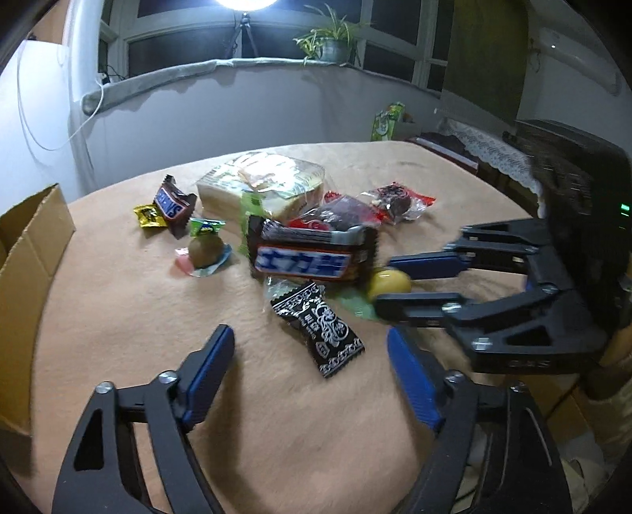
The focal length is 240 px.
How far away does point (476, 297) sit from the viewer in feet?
0.54

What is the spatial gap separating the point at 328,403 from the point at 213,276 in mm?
112

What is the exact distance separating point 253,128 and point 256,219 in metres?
0.70

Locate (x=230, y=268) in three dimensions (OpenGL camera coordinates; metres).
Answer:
(-0.058, -0.003, -0.168)

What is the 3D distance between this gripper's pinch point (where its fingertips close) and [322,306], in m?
0.01

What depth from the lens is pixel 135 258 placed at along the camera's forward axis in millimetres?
166

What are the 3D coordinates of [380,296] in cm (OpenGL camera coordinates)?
(4.2, -1.9, -14.1)

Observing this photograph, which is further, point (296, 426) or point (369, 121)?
point (369, 121)

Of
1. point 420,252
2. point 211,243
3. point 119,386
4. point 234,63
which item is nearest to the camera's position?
point 119,386

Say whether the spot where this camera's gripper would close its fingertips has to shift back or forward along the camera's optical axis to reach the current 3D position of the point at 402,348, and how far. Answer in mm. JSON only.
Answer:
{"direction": "back", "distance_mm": 33}

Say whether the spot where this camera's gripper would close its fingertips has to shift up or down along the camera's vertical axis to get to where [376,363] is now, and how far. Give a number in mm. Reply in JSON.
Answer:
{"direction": "down", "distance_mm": 20}

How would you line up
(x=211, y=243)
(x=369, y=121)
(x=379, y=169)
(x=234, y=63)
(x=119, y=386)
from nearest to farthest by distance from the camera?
(x=119, y=386)
(x=211, y=243)
(x=379, y=169)
(x=234, y=63)
(x=369, y=121)

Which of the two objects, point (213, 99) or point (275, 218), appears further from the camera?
point (213, 99)

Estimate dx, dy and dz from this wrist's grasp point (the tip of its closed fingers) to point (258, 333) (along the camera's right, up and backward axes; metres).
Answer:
(-0.030, -0.004, -0.002)

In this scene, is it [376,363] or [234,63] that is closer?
[376,363]

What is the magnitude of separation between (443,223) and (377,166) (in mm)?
163

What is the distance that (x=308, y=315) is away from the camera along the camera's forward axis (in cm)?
12.8

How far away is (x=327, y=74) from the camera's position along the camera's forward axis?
2.185 feet

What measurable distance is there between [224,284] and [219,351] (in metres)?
0.07

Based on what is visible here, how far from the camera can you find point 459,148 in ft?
3.06

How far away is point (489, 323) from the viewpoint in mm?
91

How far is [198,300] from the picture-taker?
0.14 meters

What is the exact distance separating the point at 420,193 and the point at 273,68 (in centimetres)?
65.2

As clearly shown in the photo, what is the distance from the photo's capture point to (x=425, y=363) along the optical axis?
82mm

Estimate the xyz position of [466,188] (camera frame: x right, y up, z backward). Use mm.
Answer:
(260, 127, -331)

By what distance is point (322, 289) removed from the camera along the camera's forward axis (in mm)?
153

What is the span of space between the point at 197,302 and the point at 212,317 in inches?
0.65
